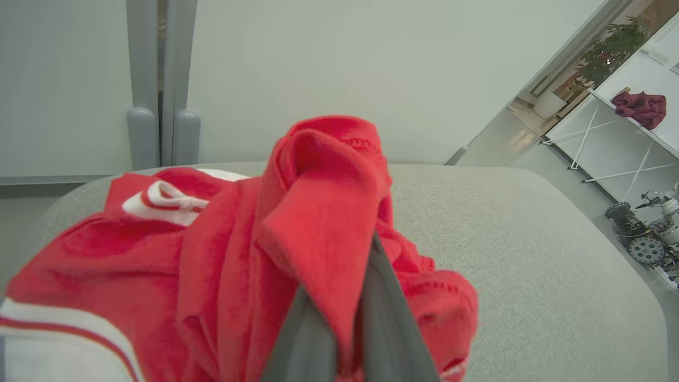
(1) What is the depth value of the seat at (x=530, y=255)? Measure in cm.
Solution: 38.3
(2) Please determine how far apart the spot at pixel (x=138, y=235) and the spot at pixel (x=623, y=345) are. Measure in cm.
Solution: 59.6
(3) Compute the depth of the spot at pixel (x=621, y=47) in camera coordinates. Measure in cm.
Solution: 297.0
